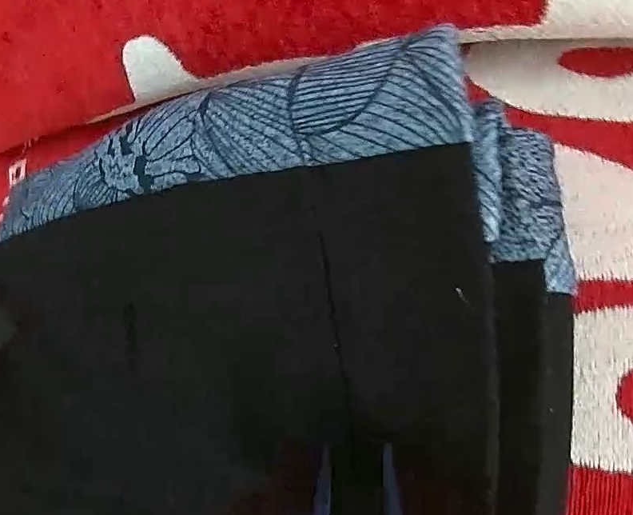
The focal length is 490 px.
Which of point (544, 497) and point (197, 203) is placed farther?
point (197, 203)

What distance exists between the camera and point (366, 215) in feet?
0.431

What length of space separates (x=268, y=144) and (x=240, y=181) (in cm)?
1.5

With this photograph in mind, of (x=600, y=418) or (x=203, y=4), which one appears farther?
(x=203, y=4)

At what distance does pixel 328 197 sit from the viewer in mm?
137

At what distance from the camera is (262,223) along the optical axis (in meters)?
0.144

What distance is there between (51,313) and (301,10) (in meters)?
0.161

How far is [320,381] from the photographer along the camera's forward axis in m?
0.129

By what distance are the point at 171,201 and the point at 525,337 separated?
0.390 ft

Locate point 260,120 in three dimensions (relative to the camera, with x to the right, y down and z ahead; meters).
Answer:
(-0.018, -0.042, 0.148)

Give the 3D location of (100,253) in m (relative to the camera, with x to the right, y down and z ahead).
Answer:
(-0.083, -0.004, 0.178)

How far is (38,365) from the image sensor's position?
186 mm

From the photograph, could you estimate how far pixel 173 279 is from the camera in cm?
15.7

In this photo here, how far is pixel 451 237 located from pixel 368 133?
0.036 m

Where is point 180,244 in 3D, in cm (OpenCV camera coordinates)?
(-4.5, -0.5, 15.8)

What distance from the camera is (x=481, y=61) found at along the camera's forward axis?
189mm

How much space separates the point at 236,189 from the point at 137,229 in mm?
44

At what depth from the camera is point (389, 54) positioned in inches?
5.29

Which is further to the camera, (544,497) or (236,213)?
(236,213)

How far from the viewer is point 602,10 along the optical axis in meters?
0.137

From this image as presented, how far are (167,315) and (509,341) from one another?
0.105 metres
